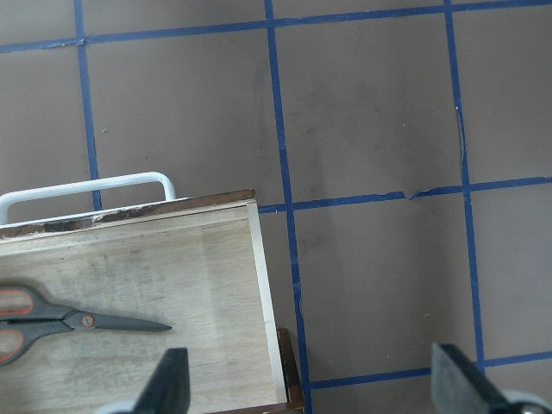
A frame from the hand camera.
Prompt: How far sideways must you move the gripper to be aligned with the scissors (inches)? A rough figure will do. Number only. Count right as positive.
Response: -10

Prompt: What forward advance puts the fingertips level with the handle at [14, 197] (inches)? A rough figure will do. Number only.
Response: 8

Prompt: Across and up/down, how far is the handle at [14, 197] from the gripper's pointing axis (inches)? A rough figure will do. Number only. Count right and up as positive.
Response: -10, 2

